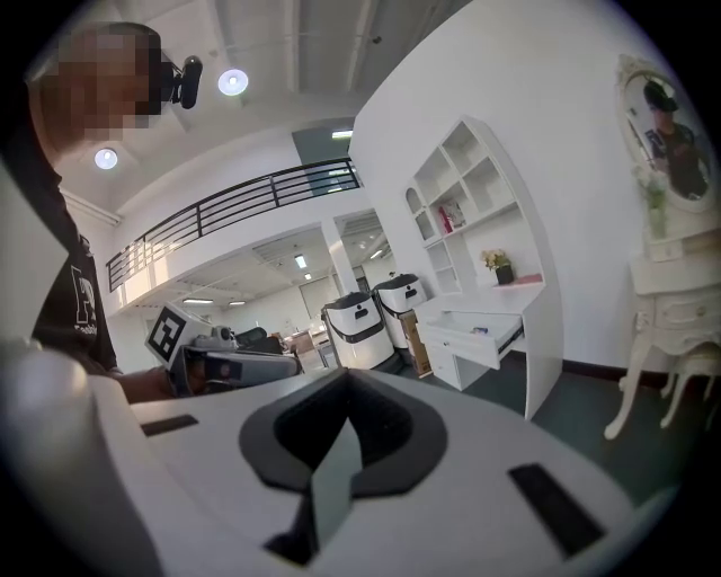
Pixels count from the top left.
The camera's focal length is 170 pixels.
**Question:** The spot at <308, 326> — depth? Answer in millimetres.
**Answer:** 5443 millimetres or so.

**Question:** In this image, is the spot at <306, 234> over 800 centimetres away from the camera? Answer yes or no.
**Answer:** no

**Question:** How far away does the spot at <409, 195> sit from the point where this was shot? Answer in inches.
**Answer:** Its depth is about 60.8 inches.

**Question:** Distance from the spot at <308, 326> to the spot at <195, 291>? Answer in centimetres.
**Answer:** I get 347.5 centimetres.

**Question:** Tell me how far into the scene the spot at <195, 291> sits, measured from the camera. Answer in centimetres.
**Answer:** About 354.7 centimetres from the camera.

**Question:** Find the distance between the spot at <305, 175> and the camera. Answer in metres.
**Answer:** 2.862 metres, roughly.

